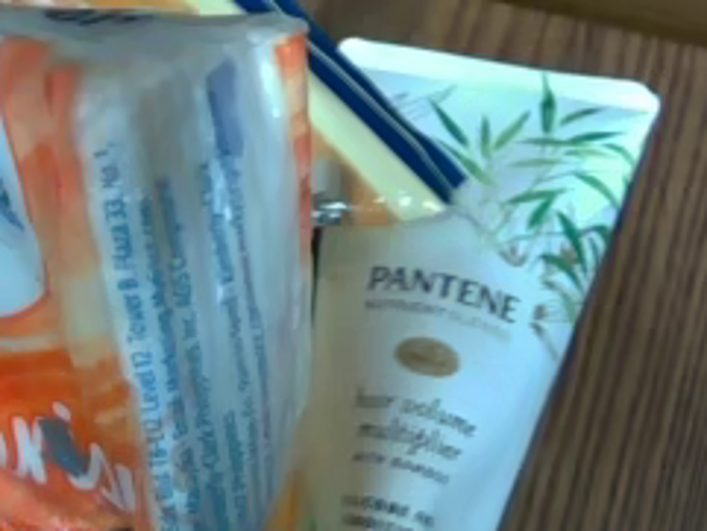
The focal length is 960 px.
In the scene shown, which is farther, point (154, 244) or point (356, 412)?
point (356, 412)

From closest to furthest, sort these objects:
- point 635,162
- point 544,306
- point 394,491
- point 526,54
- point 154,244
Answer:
point 154,244, point 394,491, point 544,306, point 635,162, point 526,54

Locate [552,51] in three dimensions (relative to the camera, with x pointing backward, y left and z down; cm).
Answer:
(-25.9, -5.1, -5.6)

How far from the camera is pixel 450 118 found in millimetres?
234

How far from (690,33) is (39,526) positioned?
0.711 feet

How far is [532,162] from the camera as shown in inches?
8.91

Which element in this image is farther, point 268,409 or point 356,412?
point 356,412

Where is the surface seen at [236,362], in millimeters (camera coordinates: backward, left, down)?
(-83, 10, 8)

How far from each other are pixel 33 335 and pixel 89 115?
2.5 cm

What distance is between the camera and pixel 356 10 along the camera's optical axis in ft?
0.858

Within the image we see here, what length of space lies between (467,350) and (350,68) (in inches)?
2.58

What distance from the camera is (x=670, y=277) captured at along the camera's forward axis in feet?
0.807

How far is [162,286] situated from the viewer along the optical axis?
7.5 cm

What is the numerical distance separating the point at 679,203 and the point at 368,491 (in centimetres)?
11.7

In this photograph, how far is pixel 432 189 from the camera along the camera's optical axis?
20.5cm

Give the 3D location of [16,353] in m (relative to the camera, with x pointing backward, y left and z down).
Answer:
(-0.086, 0.031, 0.008)

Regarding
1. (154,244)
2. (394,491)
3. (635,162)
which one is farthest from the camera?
(635,162)

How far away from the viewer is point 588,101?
239 millimetres

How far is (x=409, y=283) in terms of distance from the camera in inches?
7.91

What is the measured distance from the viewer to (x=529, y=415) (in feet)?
0.689

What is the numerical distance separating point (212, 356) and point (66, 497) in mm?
26

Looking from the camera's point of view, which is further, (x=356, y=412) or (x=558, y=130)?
(x=558, y=130)
